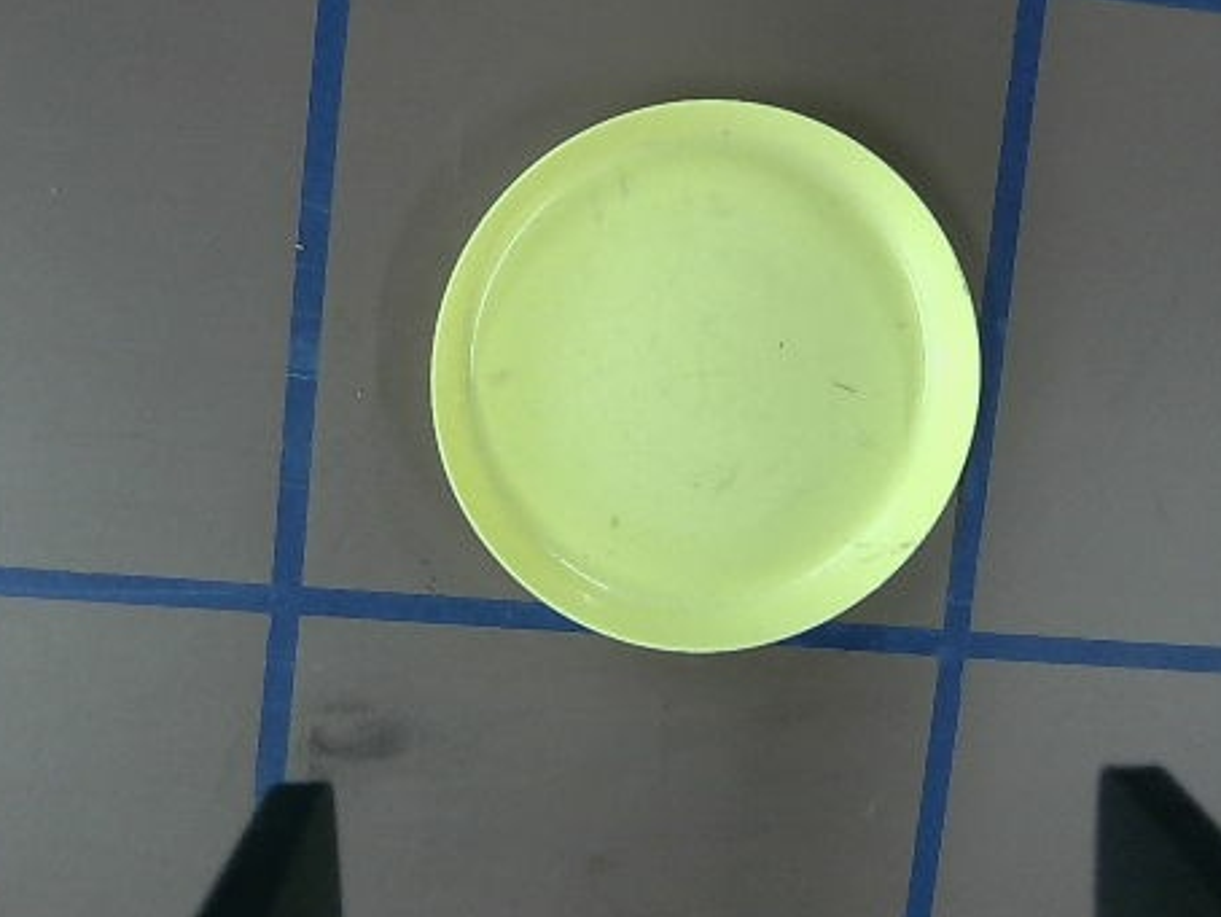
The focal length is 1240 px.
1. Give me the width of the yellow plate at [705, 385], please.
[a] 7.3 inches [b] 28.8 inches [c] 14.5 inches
[a] 7.3 inches
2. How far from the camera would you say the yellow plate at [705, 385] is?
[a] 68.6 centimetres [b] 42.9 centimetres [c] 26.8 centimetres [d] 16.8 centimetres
[b] 42.9 centimetres
